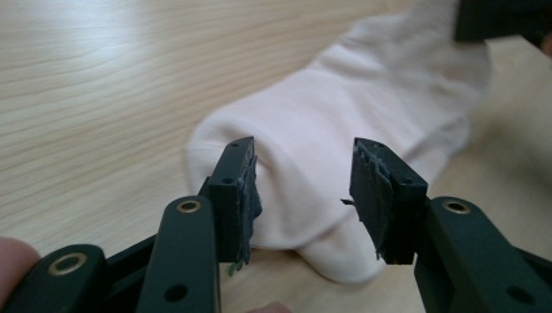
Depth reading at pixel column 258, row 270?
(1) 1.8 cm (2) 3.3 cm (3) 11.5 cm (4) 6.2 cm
(3) 11.5 cm
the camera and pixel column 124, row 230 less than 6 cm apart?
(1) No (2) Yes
(1) No
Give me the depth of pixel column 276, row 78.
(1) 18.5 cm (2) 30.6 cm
(1) 18.5 cm
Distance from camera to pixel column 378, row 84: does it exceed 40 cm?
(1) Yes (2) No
(2) No
